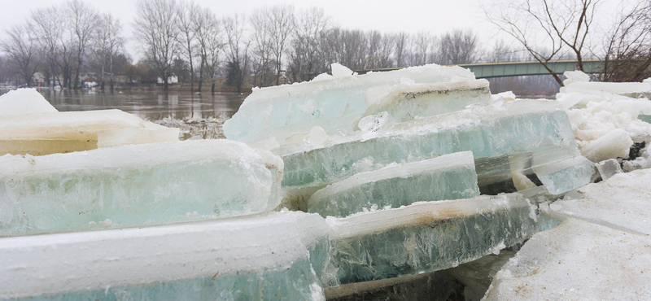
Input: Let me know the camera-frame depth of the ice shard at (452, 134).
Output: The depth is 2.220 m.
